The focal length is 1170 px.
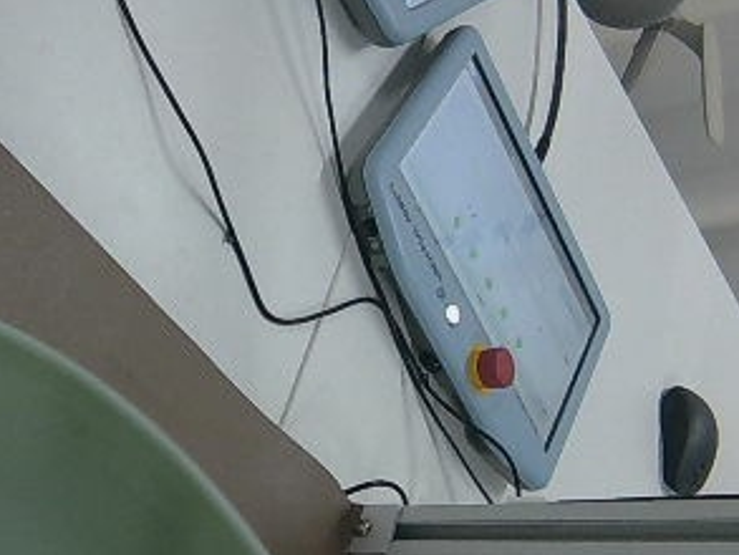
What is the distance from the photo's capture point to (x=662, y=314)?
1.210 meters

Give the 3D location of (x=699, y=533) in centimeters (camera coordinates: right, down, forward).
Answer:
(12.6, 9.8, 46.4)

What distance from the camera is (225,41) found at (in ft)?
2.292

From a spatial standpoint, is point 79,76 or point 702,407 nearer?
point 79,76

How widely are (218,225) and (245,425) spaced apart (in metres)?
0.186

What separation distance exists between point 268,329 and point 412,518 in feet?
0.624

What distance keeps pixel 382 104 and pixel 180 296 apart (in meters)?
0.267

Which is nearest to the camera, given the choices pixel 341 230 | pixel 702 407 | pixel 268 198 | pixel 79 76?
pixel 79 76

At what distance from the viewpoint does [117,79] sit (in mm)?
616

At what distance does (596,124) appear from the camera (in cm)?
114.3

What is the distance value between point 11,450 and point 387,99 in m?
0.688

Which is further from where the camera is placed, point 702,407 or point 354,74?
point 702,407

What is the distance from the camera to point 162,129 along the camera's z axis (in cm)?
64.1

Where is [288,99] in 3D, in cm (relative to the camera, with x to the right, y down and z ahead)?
(-5.1, -11.2, 74.1)

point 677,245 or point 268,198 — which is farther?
point 677,245

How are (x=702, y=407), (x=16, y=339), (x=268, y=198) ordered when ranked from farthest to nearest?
(x=702, y=407), (x=268, y=198), (x=16, y=339)

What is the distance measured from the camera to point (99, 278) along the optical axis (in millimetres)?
451

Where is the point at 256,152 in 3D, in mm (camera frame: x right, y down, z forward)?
(-69, -76, 706)

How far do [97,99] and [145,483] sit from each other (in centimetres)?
46.5

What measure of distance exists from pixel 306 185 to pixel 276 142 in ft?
0.122

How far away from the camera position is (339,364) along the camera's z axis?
746 mm

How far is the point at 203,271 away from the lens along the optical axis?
653mm

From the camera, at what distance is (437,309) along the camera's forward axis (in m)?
0.800
